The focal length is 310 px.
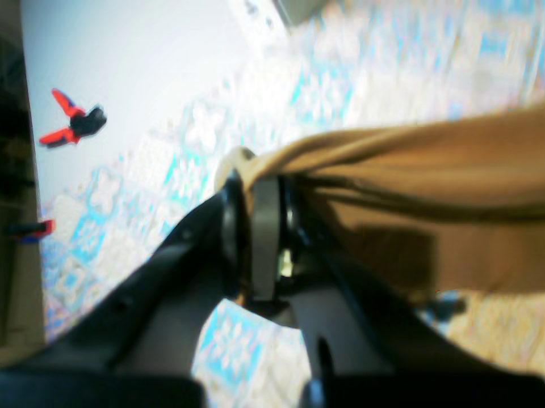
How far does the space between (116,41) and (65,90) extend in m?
0.180

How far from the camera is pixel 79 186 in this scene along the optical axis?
626 mm

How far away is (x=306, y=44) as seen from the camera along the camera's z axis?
1.513 feet

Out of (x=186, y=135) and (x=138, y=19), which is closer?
(x=186, y=135)

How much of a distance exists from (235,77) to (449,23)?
302 millimetres

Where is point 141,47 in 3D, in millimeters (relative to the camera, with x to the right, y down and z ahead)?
(-272, -325, 629)

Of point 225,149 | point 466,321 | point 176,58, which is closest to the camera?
point 466,321

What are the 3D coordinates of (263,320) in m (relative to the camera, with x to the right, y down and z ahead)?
(-0.012, 0.157, 0.413)

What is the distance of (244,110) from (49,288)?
52.9cm

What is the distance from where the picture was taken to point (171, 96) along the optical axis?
0.563 m

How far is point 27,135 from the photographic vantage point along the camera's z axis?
77.55 inches

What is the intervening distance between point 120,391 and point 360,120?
41.6 centimetres

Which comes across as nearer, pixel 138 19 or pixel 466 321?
pixel 466 321

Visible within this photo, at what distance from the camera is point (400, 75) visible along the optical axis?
1.300ft

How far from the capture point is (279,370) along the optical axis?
392 millimetres

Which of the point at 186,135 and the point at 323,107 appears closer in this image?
the point at 323,107

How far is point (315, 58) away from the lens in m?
0.451

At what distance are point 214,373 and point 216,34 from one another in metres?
0.551

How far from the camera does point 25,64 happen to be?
32.02 inches

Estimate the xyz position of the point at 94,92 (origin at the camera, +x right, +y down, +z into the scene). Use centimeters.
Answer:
(-39.5, -24.9, 66.7)

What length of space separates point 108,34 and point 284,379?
2.568ft

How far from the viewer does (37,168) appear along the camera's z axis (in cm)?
69.8

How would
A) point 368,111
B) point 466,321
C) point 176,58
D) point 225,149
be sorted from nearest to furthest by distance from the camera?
point 466,321 < point 368,111 < point 225,149 < point 176,58
